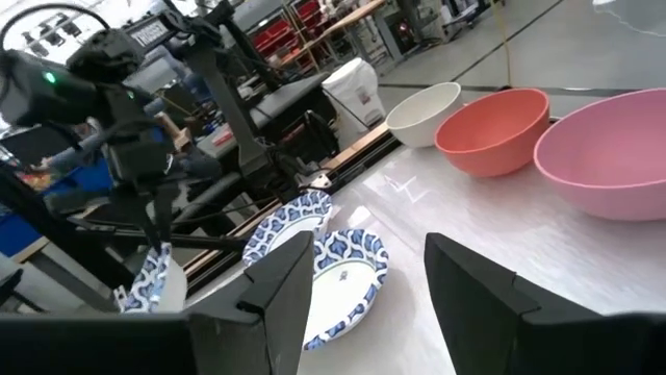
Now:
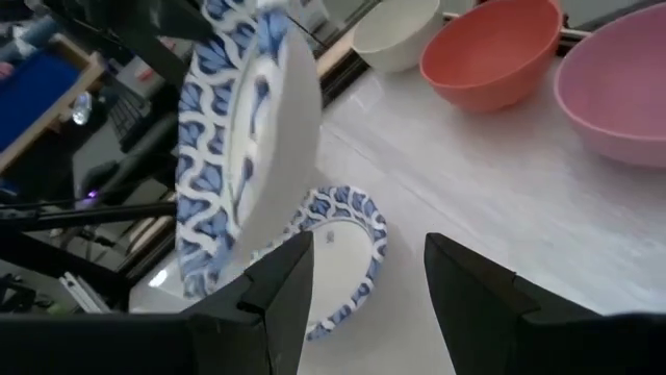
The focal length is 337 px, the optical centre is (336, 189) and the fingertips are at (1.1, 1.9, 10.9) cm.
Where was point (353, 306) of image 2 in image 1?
[348, 322]
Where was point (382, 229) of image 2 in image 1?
[384, 262]
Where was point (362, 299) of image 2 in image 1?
[357, 316]
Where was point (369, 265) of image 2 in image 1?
[368, 290]
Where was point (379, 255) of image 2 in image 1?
[378, 282]
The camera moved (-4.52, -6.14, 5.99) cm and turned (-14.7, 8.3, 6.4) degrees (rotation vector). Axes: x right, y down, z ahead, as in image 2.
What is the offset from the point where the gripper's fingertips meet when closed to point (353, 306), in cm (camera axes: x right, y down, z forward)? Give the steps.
Match in image 1: (348, 322)
Lens distortion: small
Corrected for the turn = (348, 322) rotated by (14.7, -8.3, -6.4) degrees = (309, 230)
Shift in y = 230 - 306 = -76 px
Pixels from centre = 230 - 189 = 41 px
Depth = (focal length · move down - pixels from centre · move ahead) / shift = (337 · (-6.14) - 41 · 5.99) / (-76) = (-2069.18 - 245.59) / (-76) = -2314.77 / (-76) = 30.5 cm
Right of the camera = (x - centre x) · depth / focal length = (353 - 336) · 30.5 / 337 = 1.5 cm
Down from the camera = (y - centre y) · depth / focal length = (306 - 189) · 30.5 / 337 = 10.6 cm
Offset = (right, down, depth) - fingertips = (1.5, 10.6, 30.5) - (1.1, 1.9, 10.9) = (0.4, 8.7, 19.6) cm
Between the fingers? no
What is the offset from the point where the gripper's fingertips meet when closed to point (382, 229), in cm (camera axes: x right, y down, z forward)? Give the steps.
Match in image 1: (384, 262)
Lens distortion: small
Corrected for the turn = (384, 262) rotated by (14.7, -8.3, -6.4) degrees = (337, 171)
Shift in y = 171 - 229 = -58 px
Pixels from centre = 171 - 189 = -18 px
Depth = (focal length · move down - pixels from centre · move ahead) / shift = (337 · (-6.14) - (-18) · 5.99) / (-58) = (-2069.18 - (-107.82)) / (-58) = -1961.36 / (-58) = 33.8 cm
Right of the camera = (x - centre x) · depth / focal length = (382 - 336) · 33.8 / 337 = 4.6 cm
Down from the camera = (y - centre y) · depth / focal length = (229 - 189) · 33.8 / 337 = 4.0 cm
Offset = (right, down, depth) - fingertips = (4.6, 4.0, 33.8) - (1.1, 1.9, 10.9) = (3.5, 2.1, 22.9) cm
Between the fingers? no
